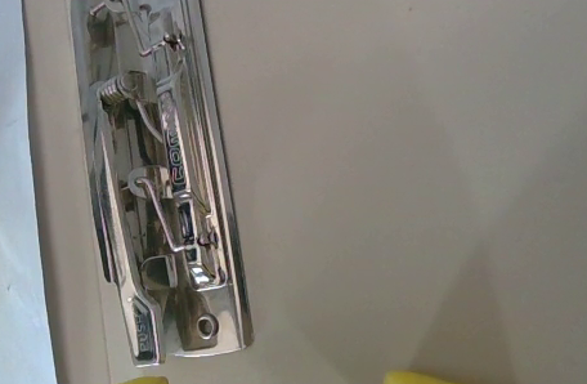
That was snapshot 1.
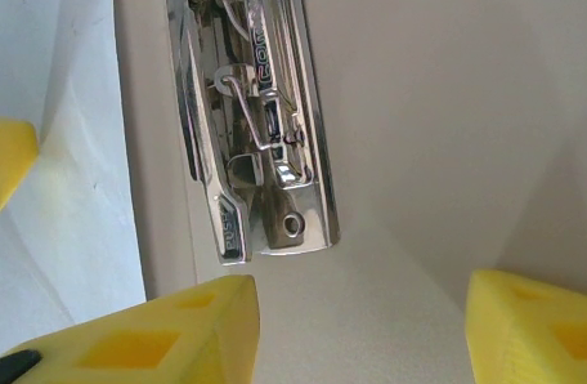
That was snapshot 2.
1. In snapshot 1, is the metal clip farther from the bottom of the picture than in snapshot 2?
No.
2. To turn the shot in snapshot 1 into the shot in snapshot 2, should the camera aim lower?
Yes.
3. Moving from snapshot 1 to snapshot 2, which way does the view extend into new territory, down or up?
Down.
